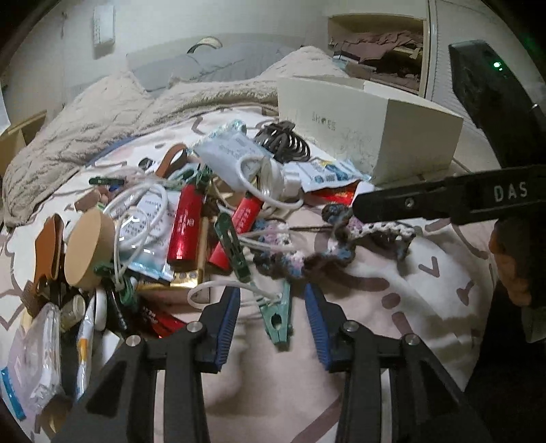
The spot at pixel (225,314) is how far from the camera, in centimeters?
About 8.8 centimeters from the camera.
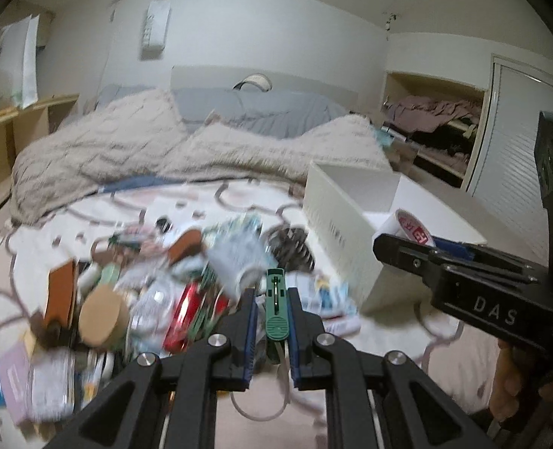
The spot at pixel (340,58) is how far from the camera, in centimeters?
About 115.6 centimeters from the camera.
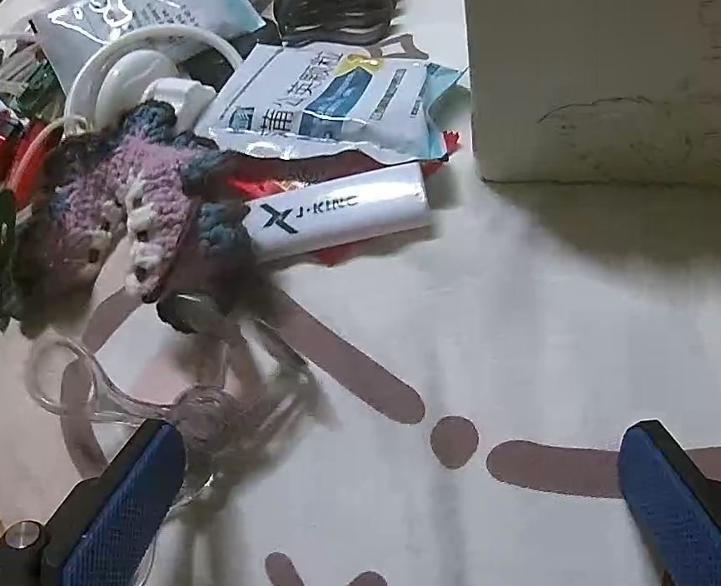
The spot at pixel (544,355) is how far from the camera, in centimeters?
About 12.4 centimeters from the camera.
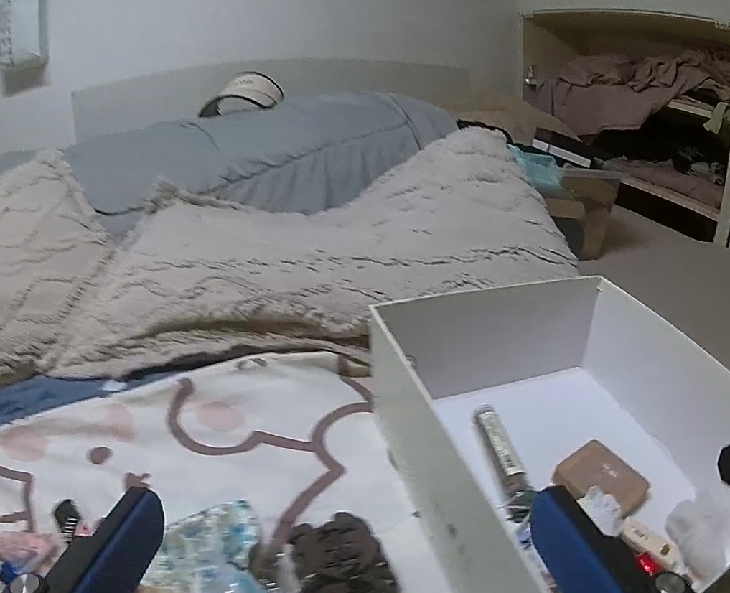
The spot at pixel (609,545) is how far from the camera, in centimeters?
About 7.2 centimeters from the camera.
